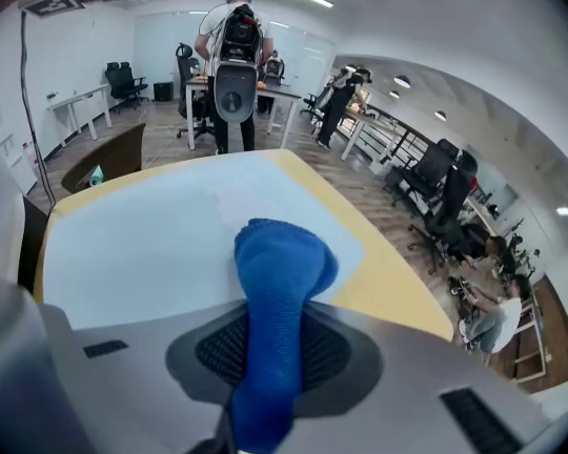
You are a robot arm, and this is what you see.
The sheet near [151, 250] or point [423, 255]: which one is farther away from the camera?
point [423, 255]

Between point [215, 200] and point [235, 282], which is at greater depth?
point [215, 200]

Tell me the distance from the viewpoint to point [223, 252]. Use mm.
203

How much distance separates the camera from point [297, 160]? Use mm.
424

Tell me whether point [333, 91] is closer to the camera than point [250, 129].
no

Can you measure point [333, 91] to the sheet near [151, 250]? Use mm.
2861

